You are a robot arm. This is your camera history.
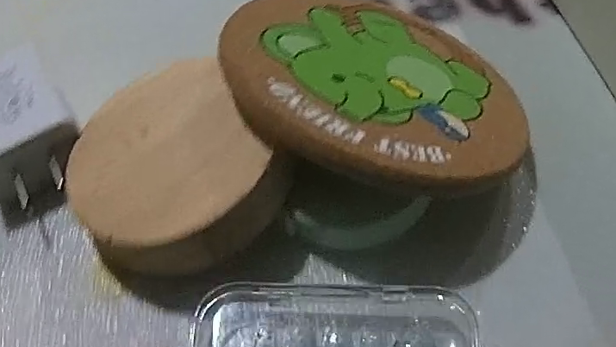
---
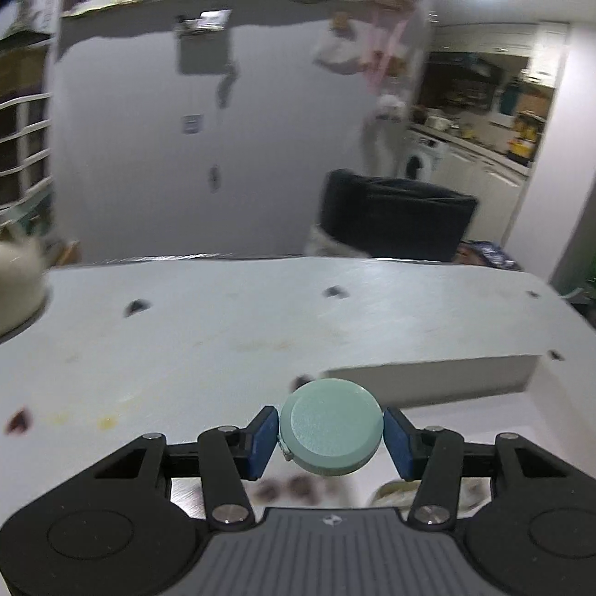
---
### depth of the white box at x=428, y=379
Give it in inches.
12.4

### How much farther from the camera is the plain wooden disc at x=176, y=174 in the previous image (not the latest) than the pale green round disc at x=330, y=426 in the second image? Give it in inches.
1.4

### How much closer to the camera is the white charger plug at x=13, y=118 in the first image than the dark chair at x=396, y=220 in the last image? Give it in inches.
19.6

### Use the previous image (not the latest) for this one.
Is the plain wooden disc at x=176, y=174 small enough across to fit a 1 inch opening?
No.

